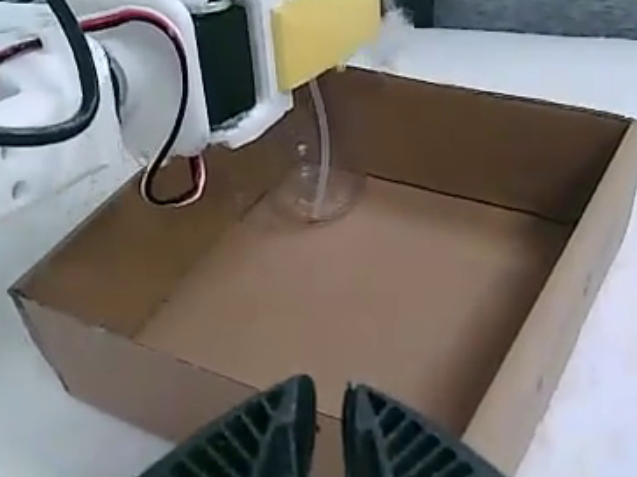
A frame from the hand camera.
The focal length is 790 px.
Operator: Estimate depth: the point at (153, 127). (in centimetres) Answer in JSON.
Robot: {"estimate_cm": 22.8}
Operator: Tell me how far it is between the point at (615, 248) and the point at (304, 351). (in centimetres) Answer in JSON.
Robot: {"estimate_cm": 12.9}
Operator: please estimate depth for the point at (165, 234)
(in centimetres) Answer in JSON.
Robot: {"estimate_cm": 31.7}
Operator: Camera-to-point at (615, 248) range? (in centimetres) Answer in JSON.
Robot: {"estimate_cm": 30.8}
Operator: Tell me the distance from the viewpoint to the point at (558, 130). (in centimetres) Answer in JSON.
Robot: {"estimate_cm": 30.8}
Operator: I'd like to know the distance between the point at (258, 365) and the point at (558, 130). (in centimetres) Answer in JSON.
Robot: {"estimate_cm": 14.7}
